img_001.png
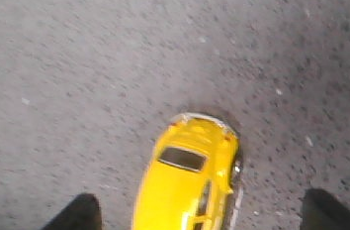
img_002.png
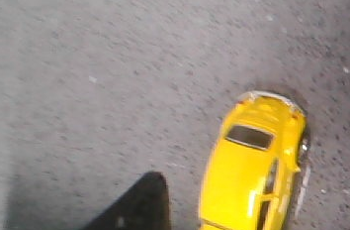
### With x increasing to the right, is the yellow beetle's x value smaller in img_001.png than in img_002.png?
yes

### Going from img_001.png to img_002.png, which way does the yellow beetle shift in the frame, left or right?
right

